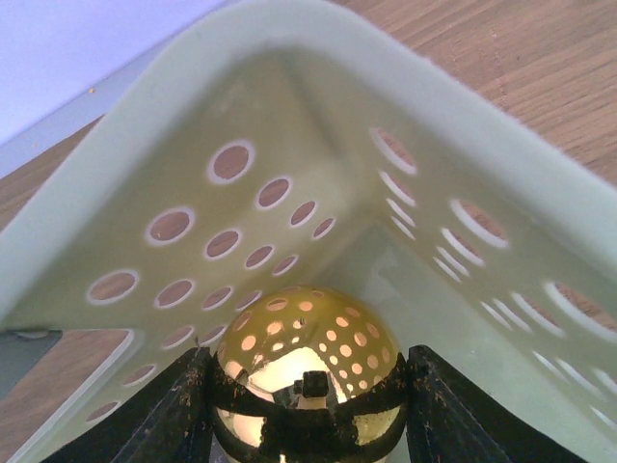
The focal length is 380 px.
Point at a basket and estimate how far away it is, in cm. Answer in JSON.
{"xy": [292, 149], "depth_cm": 6.7}
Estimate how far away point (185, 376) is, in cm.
7.3
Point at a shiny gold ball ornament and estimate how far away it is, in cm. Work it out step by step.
Pixel: (309, 366)
Edge pixels: (213, 375), (404, 373)
Apparent size = √((404 - 213)² + (375 - 373)²) = 191 px
Physical size ≈ 3.9 cm
Depth = focal length · physical size / apparent size = 380 · 3.9 / 191 = 7.8 cm
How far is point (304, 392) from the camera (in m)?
0.07
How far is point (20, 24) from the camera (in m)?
0.16
